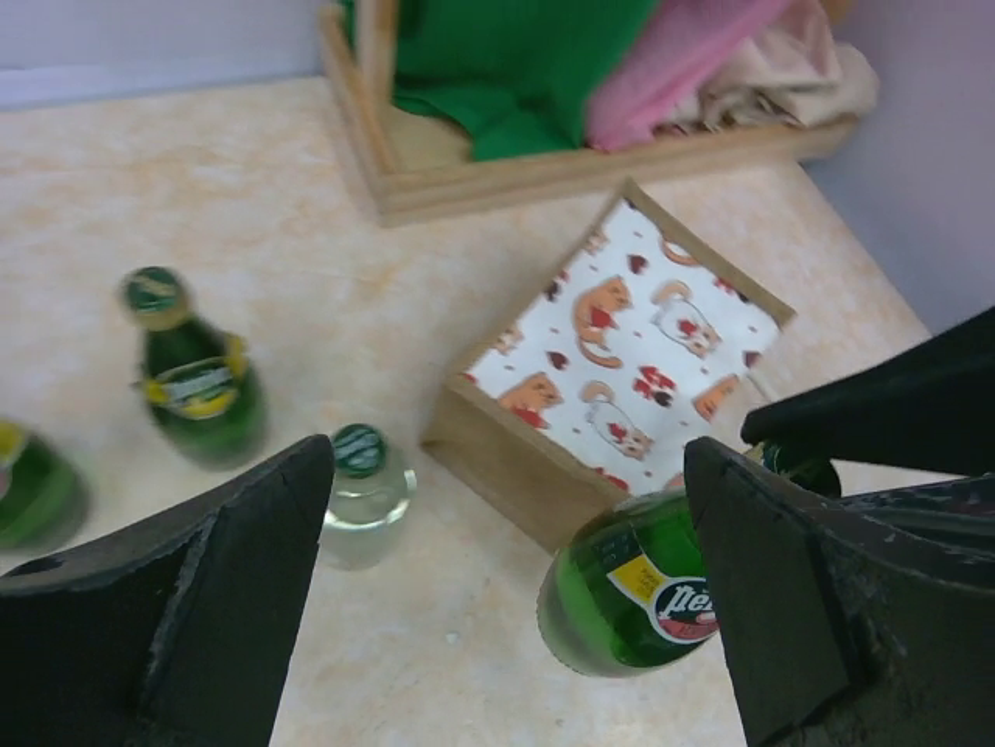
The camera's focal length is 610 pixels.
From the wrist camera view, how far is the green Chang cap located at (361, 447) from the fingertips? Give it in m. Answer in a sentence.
The distance separating the green Chang cap located at (361, 447) from the fingertips is 0.148 metres.
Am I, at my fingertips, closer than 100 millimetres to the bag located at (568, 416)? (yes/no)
No
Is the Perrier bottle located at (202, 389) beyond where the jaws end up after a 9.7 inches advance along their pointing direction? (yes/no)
No
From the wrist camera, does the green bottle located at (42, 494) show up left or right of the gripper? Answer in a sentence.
Aligning the TCP with the green bottle located at (42, 494) requires a shift to the left.
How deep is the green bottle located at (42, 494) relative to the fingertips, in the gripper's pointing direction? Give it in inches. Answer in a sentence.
The approach depth from the fingertips to the green bottle located at (42, 494) is about 3.1 inches.
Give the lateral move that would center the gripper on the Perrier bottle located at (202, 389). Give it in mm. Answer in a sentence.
Laterally, the Perrier bottle located at (202, 389) lies away from the gripper tips by 165 millimetres to the left.
